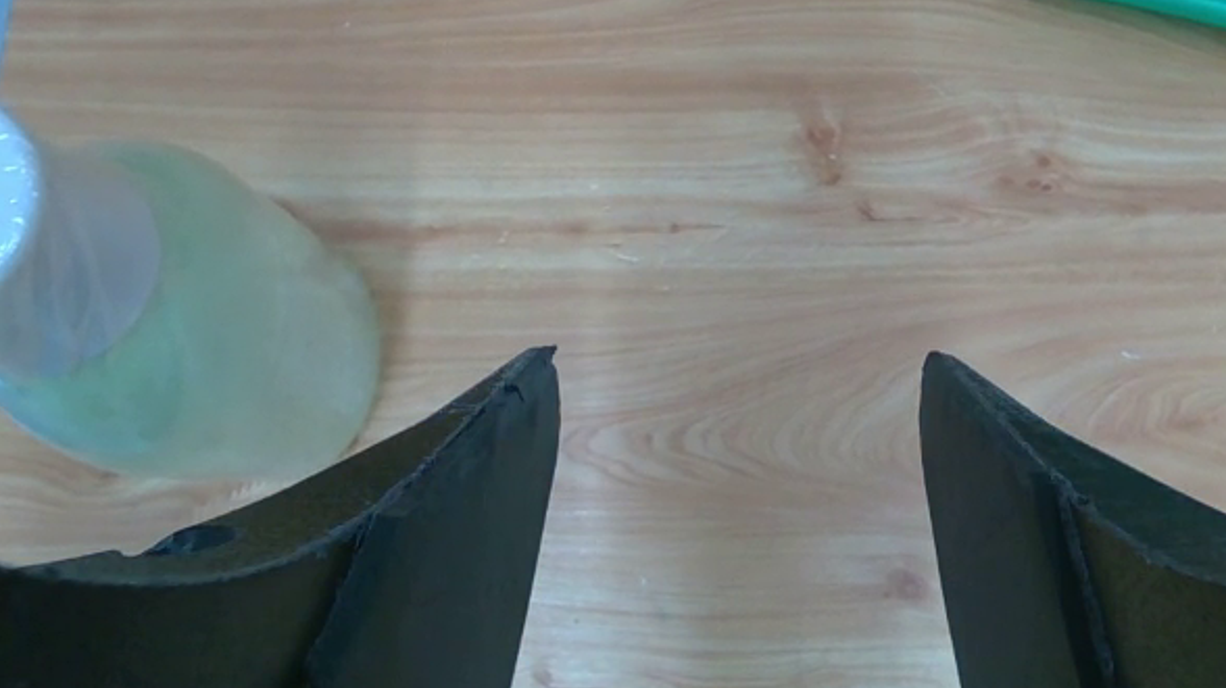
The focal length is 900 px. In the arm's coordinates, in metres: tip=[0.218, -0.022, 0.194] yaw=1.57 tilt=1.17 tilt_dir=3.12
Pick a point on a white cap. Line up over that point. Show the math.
White cap: at (3, 236)
Spot straight below the gripper: (710, 453)
Error right in the picture ≈ -0.127 m
Error up in the picture ≈ 0.022 m
Picture right, in the arm's axes = (cos(yaw), sin(yaw)) = (cos(1.57), sin(1.57)) = (0.001, 1.000)
Picture up, in the arm's axes = (-sin(yaw), cos(yaw)) = (-1.000, 0.001)
Move = error right × picture right + error up × picture up = -0.127 × (0.001, 1.000) + 0.022 × (-1.000, 0.001) = (-0.022, -0.127) m
New position = tip + move = (0.218, -0.022) + (-0.022, -0.127) = (0.196, -0.149) m
Length of the move = √((-0.022)² + (-0.127)²) = 0.129 m
Already lined up (within 0.02 m)? 0.129 ≥ 0.02, so no
